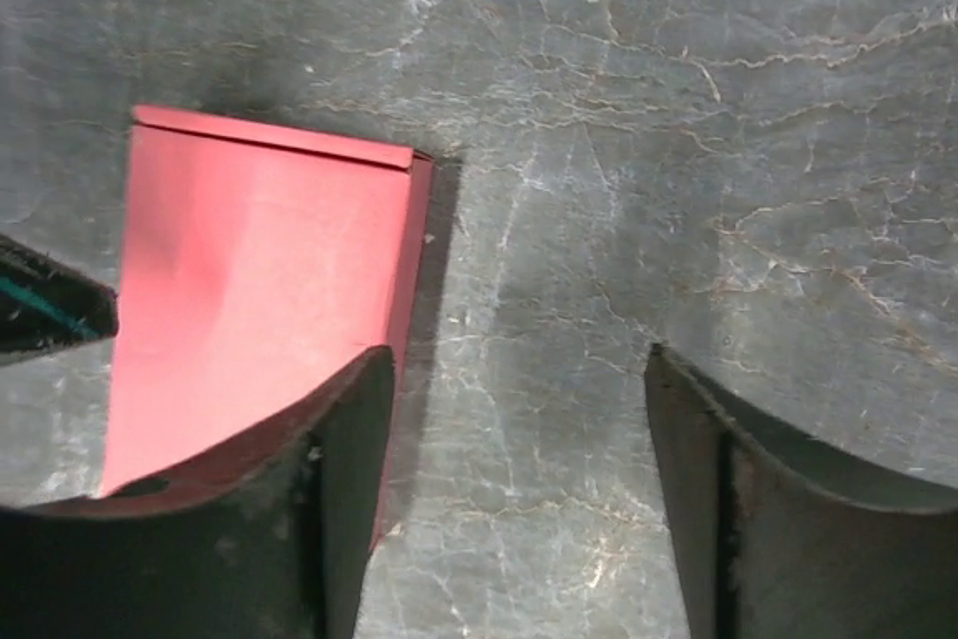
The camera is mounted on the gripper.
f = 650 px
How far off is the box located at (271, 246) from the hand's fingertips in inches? 3.1 in
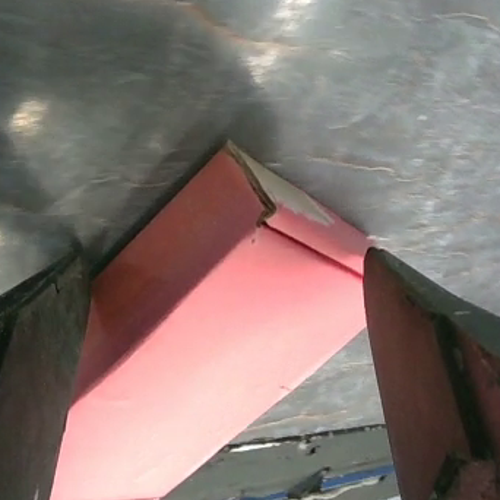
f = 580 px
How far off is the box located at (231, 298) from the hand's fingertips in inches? 0.4 in
